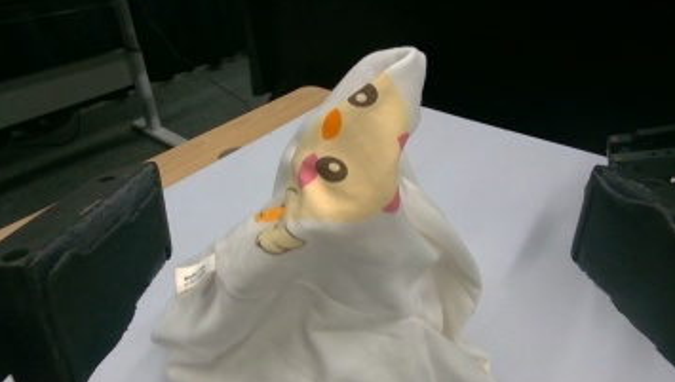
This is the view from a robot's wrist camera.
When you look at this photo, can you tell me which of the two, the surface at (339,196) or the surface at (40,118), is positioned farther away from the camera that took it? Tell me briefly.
My answer is the surface at (40,118).

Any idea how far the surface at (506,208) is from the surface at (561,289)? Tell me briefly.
The distance is about 10.9 centimeters.

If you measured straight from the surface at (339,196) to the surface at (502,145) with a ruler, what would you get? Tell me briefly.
Around 43.6 centimeters.

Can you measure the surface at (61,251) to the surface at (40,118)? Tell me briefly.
About 232.2 centimeters.

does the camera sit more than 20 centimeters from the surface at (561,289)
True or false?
true

